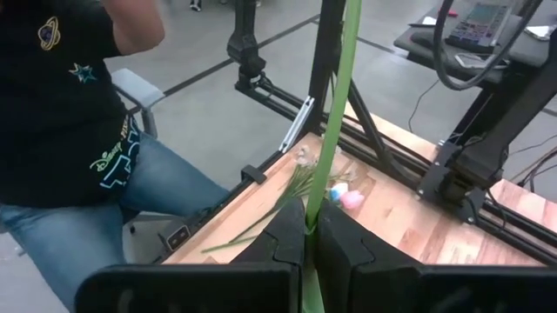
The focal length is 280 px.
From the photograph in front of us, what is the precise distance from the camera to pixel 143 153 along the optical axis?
0.88 metres

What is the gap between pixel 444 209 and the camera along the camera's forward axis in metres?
0.61

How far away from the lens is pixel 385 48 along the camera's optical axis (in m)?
2.81

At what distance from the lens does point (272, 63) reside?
2.54 meters

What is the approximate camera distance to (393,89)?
2.36 metres

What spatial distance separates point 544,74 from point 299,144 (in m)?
0.47

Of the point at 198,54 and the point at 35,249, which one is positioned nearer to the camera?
the point at 35,249

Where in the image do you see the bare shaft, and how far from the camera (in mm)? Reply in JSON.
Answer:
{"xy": [311, 213], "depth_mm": 91}

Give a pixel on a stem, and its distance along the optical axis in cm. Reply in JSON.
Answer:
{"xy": [338, 104], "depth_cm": 9.1}

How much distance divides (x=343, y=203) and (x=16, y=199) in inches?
30.70

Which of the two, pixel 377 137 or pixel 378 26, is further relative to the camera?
pixel 378 26

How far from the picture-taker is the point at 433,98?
229.4cm

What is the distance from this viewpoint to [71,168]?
697mm

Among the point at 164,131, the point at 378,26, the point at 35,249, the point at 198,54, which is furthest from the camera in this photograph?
the point at 378,26

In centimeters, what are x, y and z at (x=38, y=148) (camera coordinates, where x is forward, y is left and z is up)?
(63.0, 54.1, 2.2)

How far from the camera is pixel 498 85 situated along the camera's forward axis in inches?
34.26

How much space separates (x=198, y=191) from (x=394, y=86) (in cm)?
207.8

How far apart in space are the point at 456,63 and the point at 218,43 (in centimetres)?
230.2

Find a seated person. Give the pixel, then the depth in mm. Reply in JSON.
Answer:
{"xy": [61, 130], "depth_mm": 647}

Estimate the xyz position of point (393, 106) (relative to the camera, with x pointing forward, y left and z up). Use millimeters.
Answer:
(2209, -898, 404)
